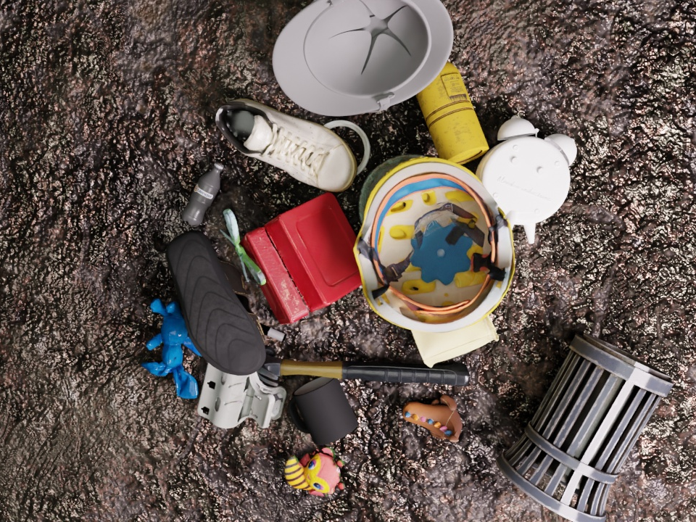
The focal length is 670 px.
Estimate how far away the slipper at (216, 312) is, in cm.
107.3
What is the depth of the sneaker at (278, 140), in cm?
100.4
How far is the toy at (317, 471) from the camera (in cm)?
110.7
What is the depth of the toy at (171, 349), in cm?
111.8
